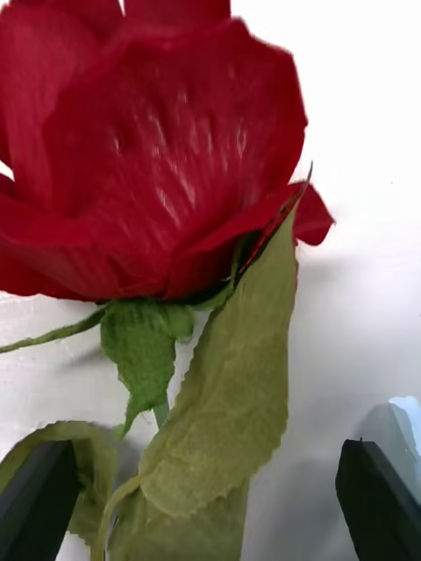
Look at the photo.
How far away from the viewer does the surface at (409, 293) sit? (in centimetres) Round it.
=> The depth is 12 cm.
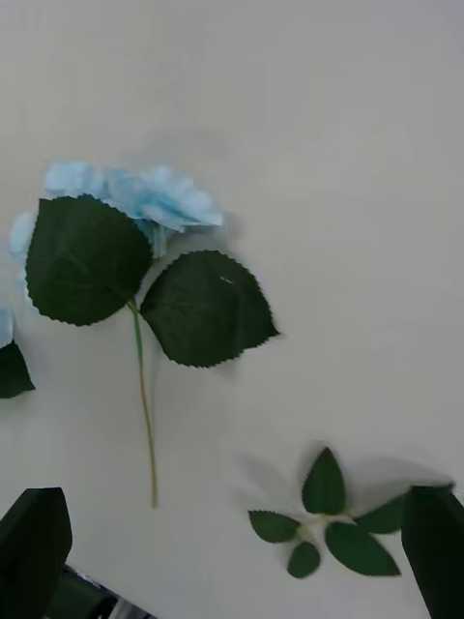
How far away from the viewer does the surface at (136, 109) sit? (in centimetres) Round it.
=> The depth is 31 cm.
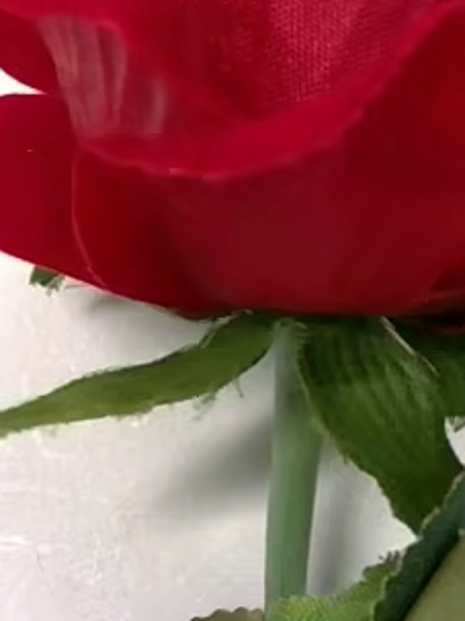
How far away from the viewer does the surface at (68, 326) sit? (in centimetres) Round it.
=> The depth is 12 cm.
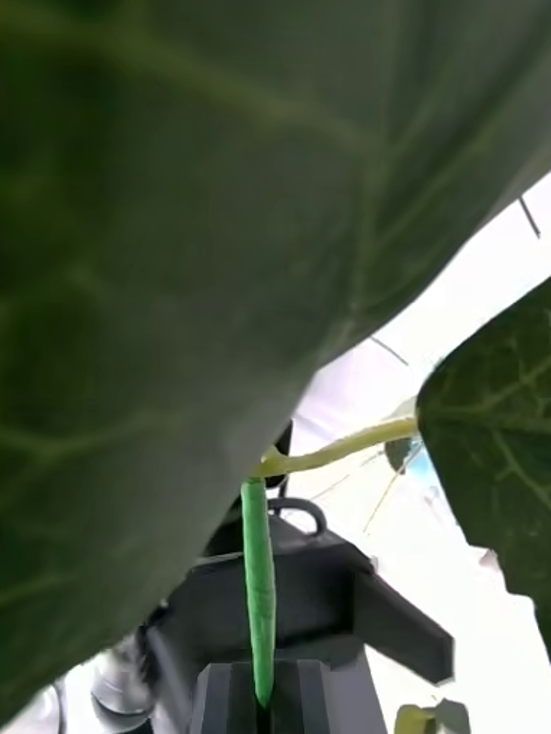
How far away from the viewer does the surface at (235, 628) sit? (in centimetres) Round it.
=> The depth is 24 cm.
